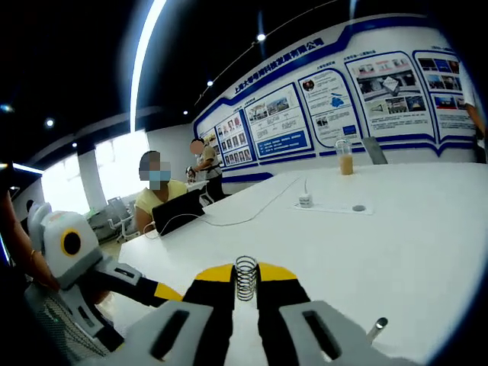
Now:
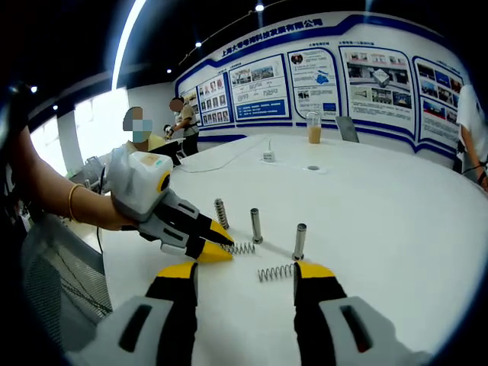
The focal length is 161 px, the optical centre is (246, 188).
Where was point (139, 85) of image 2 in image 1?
[157, 128]
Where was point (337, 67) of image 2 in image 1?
[348, 85]
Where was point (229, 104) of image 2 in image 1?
[250, 141]
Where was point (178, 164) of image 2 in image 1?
[201, 214]
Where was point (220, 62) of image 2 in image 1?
[234, 99]
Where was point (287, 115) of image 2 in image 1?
[309, 146]
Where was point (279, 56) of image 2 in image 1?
[290, 85]
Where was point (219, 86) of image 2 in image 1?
[237, 124]
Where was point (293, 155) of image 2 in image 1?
[331, 194]
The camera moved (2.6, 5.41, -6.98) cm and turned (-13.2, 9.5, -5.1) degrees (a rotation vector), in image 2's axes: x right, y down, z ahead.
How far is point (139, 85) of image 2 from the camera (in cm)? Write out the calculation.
Same point in image 1: (157, 128)
Lens distortion: too large to triangulate
Depth by eye ~ 308.1 cm
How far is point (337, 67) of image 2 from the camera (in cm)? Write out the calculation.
Same point in image 1: (348, 85)
Lens distortion: too large to triangulate
Depth by eye ~ 132.3 cm
